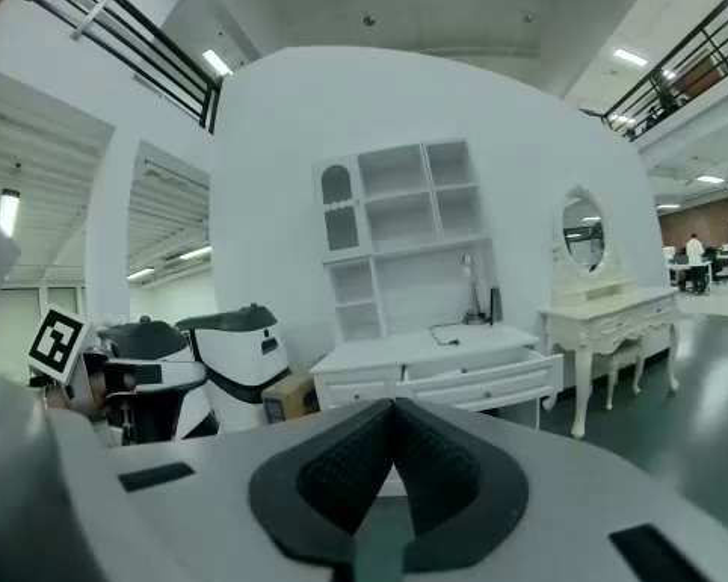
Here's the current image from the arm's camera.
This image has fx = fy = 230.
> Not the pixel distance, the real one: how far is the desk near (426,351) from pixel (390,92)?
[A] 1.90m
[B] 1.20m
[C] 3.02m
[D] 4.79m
[A] 1.90m
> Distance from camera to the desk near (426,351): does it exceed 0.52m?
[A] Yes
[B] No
[A] Yes
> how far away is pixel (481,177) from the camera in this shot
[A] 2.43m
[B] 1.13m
[B] 1.13m
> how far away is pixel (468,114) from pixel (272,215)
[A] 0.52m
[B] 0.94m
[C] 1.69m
[C] 1.69m
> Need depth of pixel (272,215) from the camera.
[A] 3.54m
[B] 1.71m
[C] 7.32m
[B] 1.71m
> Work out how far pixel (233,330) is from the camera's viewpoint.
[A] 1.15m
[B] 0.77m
[A] 1.15m
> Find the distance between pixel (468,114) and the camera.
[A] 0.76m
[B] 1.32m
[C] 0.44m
[B] 1.32m
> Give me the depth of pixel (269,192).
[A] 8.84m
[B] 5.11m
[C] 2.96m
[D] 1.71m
[D] 1.71m
